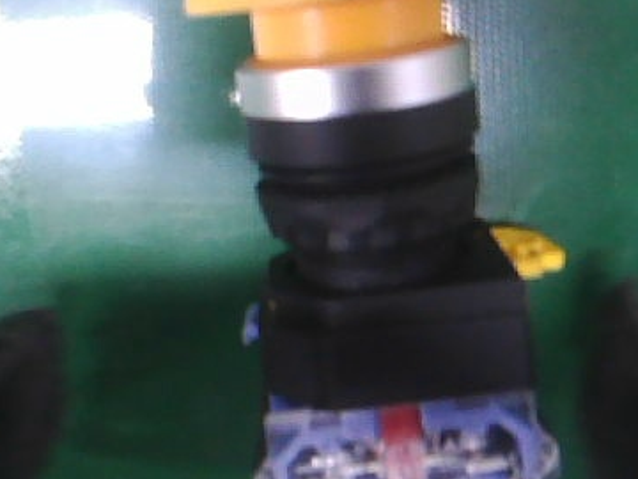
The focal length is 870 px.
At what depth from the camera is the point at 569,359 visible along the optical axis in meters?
0.14

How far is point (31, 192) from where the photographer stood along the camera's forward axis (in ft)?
0.43

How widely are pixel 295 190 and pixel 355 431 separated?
29mm

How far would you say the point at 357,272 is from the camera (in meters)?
0.09

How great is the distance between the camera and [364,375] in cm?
9.4

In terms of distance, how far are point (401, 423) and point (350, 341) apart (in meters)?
0.01

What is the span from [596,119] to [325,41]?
0.06 metres

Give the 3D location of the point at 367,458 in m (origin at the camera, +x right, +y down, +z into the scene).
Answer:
(0.006, 0.025, 0.103)

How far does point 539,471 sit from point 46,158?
3.16 inches

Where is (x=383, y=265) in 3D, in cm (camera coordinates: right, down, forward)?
(0.7, 0.3, 9.4)

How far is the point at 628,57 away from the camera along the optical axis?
0.12 meters

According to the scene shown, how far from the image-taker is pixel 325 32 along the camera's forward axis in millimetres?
90

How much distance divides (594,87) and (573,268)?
0.03 meters

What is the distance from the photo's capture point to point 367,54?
0.09 metres

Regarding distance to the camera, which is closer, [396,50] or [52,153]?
[396,50]

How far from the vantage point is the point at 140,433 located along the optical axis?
0.457 feet

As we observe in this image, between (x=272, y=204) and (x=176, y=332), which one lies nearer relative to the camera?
(x=272, y=204)

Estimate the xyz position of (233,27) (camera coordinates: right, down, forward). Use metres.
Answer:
(-0.012, -0.030, 0.123)

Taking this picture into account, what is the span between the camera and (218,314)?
13.5 cm

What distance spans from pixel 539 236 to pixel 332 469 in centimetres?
3.9

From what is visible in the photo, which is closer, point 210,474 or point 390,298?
point 390,298
